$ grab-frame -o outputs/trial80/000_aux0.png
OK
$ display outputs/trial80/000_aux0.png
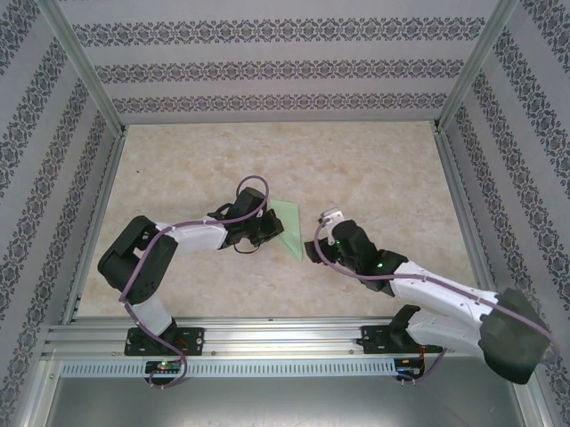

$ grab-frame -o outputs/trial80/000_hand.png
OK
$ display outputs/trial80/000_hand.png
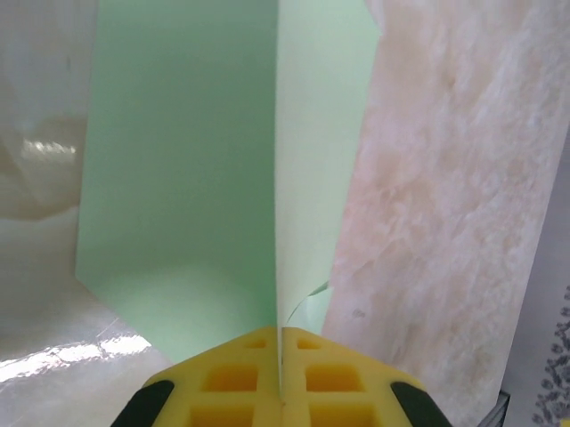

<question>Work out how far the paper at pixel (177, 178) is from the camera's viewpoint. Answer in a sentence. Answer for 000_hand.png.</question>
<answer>I'd estimate 3.7 inches.</answer>
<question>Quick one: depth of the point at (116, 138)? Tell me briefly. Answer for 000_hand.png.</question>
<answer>Around 3.4 inches.</answer>
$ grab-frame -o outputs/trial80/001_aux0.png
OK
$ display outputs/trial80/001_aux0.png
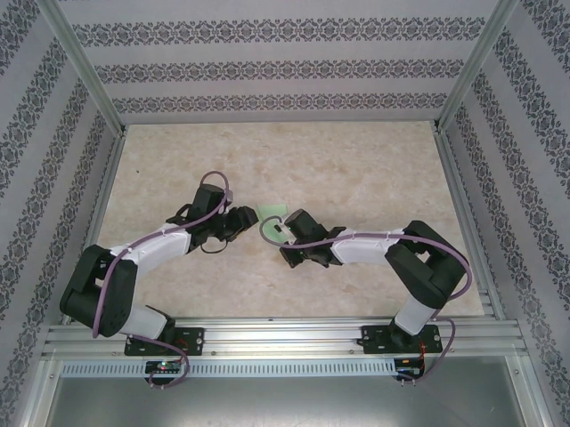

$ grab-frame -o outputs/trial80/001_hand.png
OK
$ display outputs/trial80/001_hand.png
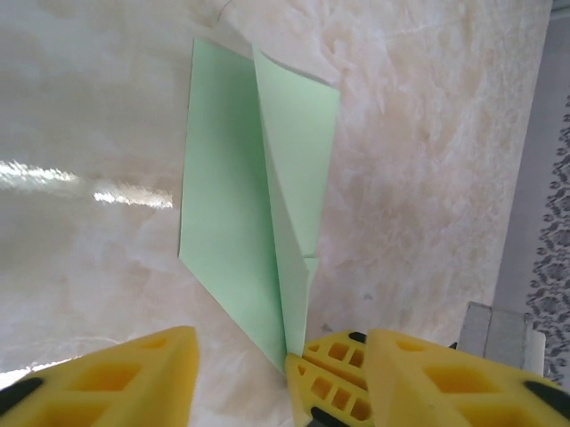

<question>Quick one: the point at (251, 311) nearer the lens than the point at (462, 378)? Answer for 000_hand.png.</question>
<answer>yes</answer>
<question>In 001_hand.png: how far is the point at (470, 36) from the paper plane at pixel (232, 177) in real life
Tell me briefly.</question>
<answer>12.8 inches or so.</answer>
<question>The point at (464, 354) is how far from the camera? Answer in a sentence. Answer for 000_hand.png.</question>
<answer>It's 13.9 inches away.</answer>
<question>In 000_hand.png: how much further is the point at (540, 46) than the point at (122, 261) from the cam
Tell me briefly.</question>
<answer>8.8 inches behind.</answer>
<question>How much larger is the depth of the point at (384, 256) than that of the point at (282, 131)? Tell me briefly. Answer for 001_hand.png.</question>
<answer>Around 4.1 inches, I think.</answer>
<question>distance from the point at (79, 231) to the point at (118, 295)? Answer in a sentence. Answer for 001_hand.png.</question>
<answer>That's roughly 1.2 inches.</answer>
